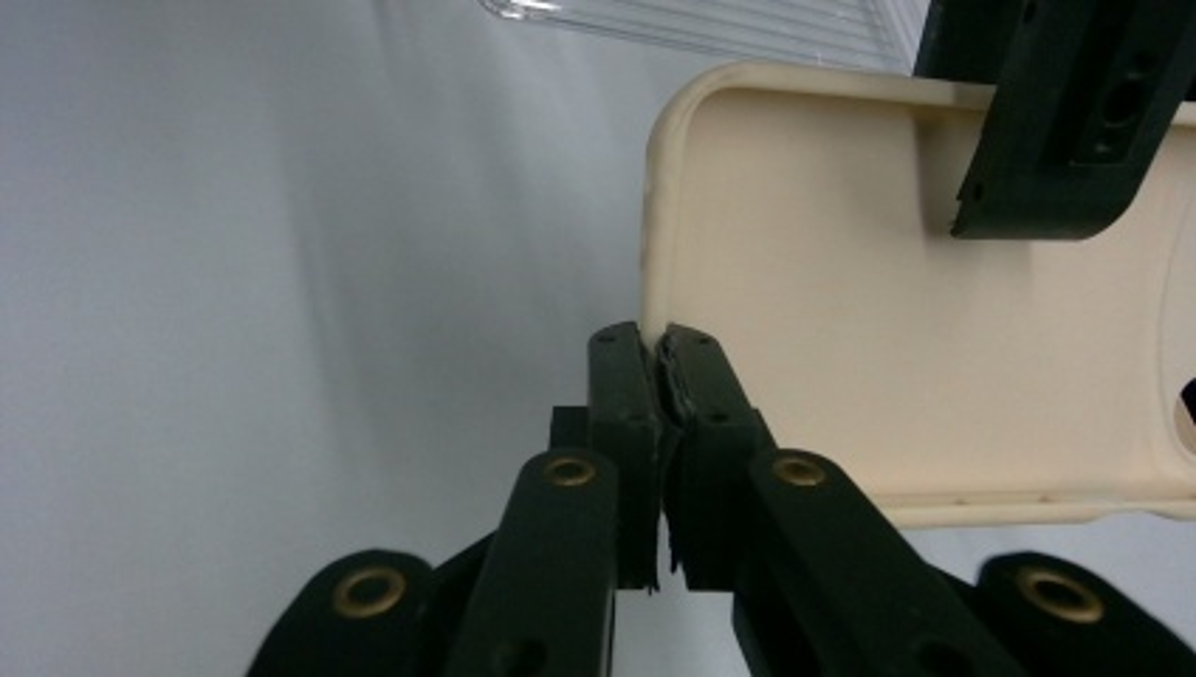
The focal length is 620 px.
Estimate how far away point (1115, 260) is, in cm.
11.3
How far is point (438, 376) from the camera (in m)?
0.16
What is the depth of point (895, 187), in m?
0.10
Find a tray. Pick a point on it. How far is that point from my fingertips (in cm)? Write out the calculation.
Where the fingertips would meet: at (645, 373), depth ≈ 11.2 cm
Tray: at (974, 368), depth ≈ 11.1 cm
Ahead = object depth - fingertip depth = 11.1 - 11.2 = -0.1 cm
Right of the fingertips ≈ 6.0 cm
Down from the fingertips ≈ -0.1 cm
Distance = sqrt(ahead^2 + right^2 + down^2) = sqrt((-0.1)^2 + 6.0^2 + (-0.1)^2) = 6.0 cm
